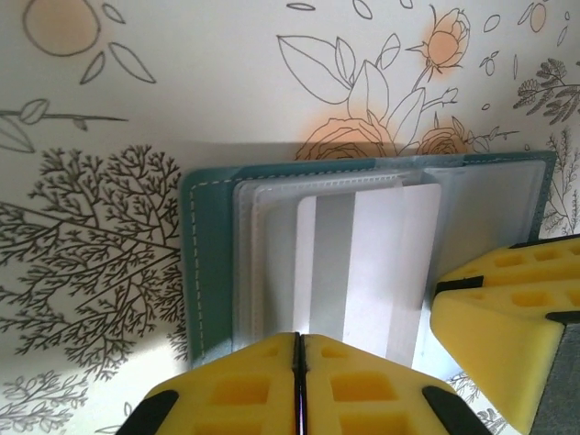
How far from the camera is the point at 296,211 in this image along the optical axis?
9.3cm

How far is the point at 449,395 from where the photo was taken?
6.1 centimetres

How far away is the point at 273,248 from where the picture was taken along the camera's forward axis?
3.65 inches

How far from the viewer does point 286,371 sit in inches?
2.76

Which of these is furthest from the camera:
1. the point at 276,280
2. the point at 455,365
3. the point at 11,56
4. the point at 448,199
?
the point at 455,365

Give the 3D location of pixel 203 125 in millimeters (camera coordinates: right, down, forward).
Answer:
(-21, -22, 86)

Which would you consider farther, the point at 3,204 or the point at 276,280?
the point at 276,280

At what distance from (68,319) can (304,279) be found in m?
0.059

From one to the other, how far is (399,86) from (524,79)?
6.4cm

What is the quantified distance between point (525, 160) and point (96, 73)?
15.4 cm

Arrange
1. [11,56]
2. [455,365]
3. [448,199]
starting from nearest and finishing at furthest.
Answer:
[11,56] < [448,199] < [455,365]

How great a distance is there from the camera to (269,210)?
89mm

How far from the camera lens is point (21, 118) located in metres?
0.069

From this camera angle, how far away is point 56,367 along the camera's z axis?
0.283 feet

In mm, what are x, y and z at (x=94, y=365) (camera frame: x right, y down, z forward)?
(-50, 38, 90)

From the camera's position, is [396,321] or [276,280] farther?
[396,321]

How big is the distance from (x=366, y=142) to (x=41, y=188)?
0.278 feet

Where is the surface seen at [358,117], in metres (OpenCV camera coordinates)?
(0.020, -0.029, 0.105)

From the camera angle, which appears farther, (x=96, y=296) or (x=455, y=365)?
(x=455, y=365)

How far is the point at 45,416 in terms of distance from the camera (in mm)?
88

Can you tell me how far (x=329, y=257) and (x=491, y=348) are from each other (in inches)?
2.11

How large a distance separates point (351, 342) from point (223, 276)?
5.2 cm

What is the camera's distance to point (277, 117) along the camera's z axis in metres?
0.094
